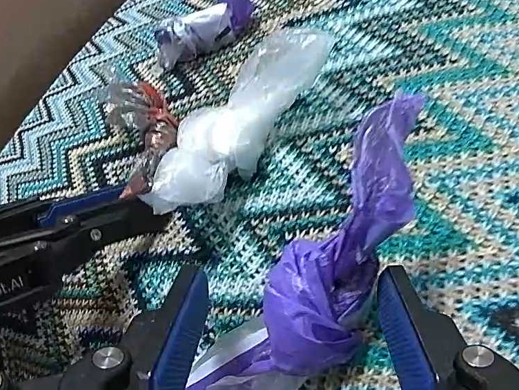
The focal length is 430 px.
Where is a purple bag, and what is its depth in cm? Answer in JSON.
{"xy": [305, 331], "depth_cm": 11.2}
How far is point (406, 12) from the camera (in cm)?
22.5
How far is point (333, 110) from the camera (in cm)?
20.0
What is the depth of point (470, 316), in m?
0.121
